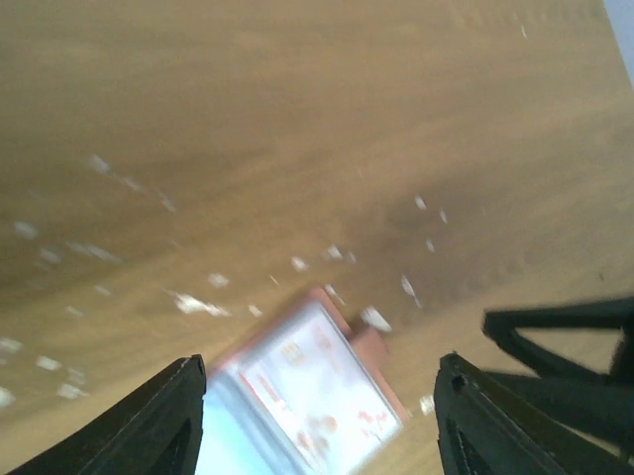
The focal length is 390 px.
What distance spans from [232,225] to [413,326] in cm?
13.9

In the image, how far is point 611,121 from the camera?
406 millimetres

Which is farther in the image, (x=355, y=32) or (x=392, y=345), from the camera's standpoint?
(x=355, y=32)

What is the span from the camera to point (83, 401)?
0.18 m

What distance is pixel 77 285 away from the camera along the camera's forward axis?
7.40 inches

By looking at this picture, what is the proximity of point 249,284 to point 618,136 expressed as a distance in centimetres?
42.6

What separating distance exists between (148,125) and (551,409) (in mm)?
228

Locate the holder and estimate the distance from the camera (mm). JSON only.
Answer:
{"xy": [374, 346], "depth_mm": 244}

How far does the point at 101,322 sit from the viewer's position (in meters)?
0.19

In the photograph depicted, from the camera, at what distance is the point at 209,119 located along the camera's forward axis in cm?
22.7

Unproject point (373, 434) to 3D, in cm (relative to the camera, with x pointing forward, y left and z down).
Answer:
(22.6, -3.4, 11.3)

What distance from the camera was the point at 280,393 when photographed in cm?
21.0

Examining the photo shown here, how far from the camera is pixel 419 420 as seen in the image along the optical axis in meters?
0.26

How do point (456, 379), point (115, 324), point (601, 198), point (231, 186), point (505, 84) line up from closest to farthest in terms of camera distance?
point (456, 379), point (115, 324), point (231, 186), point (505, 84), point (601, 198)

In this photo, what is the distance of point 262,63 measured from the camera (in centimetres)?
24.7

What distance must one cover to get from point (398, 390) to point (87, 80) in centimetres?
25.7

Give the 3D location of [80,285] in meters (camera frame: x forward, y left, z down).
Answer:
(0.188, 0.115, 0.021)
